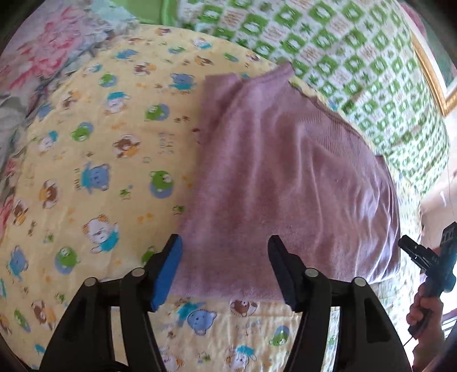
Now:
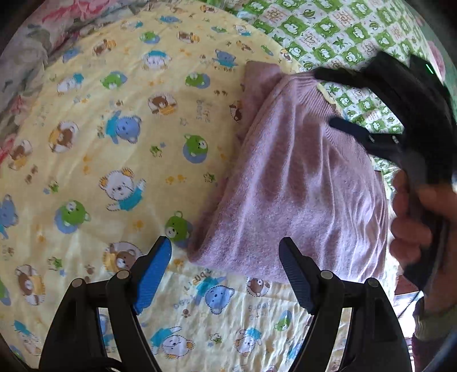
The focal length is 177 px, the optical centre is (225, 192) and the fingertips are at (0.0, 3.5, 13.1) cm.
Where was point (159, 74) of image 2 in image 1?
[120, 116]
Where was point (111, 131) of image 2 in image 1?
[85, 183]
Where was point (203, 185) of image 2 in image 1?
[172, 218]
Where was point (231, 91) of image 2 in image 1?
[192, 114]
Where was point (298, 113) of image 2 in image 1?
[267, 118]
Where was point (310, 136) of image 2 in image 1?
[284, 141]
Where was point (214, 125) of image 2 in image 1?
[178, 155]
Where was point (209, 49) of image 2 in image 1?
[165, 75]
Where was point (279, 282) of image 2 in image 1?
[268, 301]
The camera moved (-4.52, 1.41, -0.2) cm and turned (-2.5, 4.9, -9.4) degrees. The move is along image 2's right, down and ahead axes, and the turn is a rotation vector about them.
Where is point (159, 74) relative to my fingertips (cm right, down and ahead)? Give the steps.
Match in image 1: (120, 116)
Lens distortion: too large to triangulate
Depth ~ 14.7 cm
Right of the camera ~ -7.0 cm
Down from the camera ~ -12.5 cm
From the fingertips = (right, down, depth) - fingertips = (-7.0, -12.5, 14.7) - (0.0, 3.5, 13.1) = (-7.0, -16.0, 1.6) cm
Between the fingers? no
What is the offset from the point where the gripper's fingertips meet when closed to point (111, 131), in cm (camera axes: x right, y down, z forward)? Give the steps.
Match in image 1: (85, 183)
Lens distortion: too large to triangulate
Depth ~ 12.1 cm
Right of the camera ~ -9.7 cm
Down from the camera ~ -5.2 cm
From the fingertips = (right, down, depth) - fingertips = (-9.7, -5.2, 12.1) - (0.0, 3.5, 13.1) = (-9.7, -8.7, -1.0) cm
Between the fingers? no
